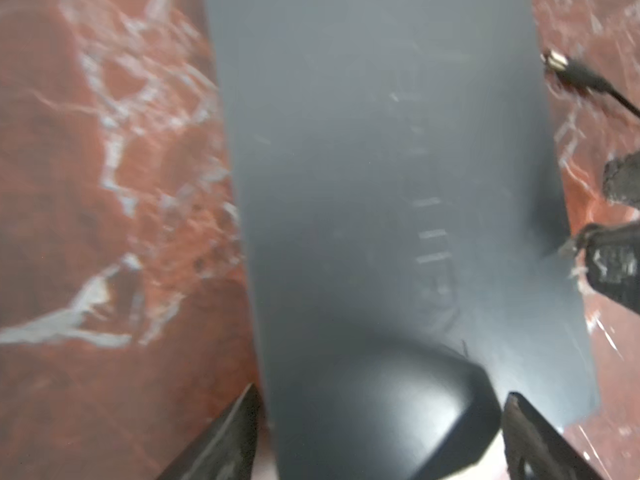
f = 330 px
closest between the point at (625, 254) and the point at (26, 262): the point at (625, 254)
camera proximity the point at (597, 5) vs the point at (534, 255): the point at (534, 255)
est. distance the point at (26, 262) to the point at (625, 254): 16 cm
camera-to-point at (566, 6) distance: 13 cm
